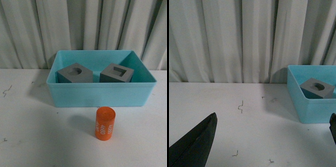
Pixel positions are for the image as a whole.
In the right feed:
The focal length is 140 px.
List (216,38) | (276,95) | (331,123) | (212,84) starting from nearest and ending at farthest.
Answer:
1. (331,123)
2. (216,38)
3. (276,95)
4. (212,84)

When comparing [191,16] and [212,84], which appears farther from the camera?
[212,84]

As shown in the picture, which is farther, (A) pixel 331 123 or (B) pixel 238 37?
(B) pixel 238 37

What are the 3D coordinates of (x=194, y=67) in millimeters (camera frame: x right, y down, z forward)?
(-245, -67, 598)

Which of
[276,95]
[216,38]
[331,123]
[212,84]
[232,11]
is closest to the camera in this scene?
[331,123]

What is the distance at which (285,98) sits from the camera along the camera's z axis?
1.782ft

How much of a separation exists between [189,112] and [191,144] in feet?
1.512

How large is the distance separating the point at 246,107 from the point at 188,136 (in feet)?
1.415

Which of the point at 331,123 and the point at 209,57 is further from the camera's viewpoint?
the point at 209,57

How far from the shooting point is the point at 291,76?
1.690ft

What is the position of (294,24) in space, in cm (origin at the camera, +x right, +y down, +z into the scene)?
(14.8, -20.9, 48.5)

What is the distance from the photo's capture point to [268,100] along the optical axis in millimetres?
537

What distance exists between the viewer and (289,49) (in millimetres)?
543

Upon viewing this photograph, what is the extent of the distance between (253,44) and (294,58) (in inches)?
7.03

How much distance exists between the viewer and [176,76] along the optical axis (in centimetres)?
63.8

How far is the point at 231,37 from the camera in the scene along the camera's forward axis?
52.2 centimetres

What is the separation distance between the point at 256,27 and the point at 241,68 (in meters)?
0.186

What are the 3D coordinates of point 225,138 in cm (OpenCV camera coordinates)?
(-7.5, 15.5, 39.2)

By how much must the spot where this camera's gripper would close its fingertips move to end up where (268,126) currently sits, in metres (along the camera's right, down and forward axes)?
(0.036, 0.111, 0.324)

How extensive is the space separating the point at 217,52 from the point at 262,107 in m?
0.278

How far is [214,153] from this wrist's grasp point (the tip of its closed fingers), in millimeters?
315

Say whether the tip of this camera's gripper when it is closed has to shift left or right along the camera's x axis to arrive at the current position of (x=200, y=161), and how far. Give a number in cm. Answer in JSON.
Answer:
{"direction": "left", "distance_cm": 4.3}

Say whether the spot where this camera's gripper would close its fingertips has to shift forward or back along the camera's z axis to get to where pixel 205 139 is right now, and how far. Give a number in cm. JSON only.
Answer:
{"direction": "back", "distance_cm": 1.8}

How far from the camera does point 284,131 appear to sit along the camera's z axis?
40.6 centimetres

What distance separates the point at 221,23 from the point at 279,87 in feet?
1.137

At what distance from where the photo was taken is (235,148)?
0.363 m

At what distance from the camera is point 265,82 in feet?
2.114
